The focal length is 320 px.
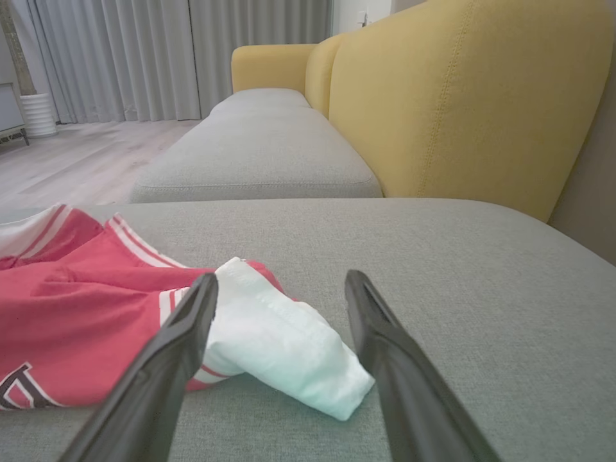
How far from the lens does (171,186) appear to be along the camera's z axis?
25.40 inches

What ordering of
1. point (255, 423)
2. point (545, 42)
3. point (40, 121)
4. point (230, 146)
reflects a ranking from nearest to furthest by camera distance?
point (255, 423), point (545, 42), point (230, 146), point (40, 121)

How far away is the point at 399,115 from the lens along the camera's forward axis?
2.259 feet

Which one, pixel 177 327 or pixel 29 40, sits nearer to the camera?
pixel 177 327

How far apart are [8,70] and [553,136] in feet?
13.335

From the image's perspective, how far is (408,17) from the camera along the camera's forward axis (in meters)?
0.745

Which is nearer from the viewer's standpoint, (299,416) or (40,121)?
(299,416)

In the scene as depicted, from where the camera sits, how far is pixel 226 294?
0.205 metres

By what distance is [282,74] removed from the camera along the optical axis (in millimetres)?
2721

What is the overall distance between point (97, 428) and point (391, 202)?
1.522 feet

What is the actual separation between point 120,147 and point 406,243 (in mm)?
2680

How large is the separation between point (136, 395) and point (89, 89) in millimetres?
4394

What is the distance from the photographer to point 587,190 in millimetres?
621

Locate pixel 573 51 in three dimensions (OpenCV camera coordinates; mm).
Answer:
(415, -282, 536)

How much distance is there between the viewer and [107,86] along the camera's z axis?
133.62 inches

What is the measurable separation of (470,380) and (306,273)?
145mm

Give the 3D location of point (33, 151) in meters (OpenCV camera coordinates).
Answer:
(-2.199, -0.651, 2.344)

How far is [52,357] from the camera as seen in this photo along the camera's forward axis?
0.177m

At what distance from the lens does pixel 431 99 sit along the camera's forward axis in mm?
587

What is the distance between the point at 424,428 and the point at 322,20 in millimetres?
3986

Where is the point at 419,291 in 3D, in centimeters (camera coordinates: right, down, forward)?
(9.4, 5.2, 27.4)

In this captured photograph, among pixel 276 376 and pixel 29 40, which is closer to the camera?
pixel 276 376

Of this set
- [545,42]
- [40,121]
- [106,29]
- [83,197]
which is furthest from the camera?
[106,29]
